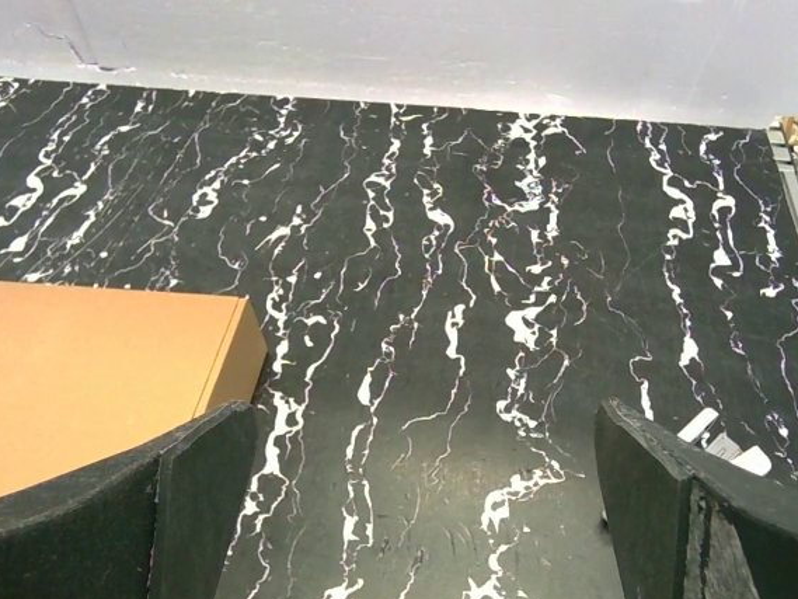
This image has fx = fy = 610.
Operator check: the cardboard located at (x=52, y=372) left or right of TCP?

left

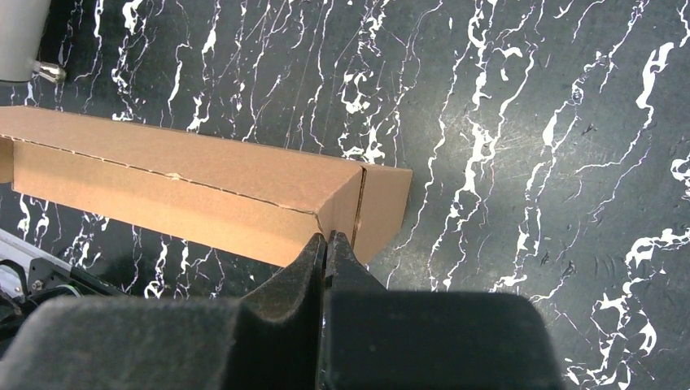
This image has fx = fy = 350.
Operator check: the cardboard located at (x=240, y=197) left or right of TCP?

left

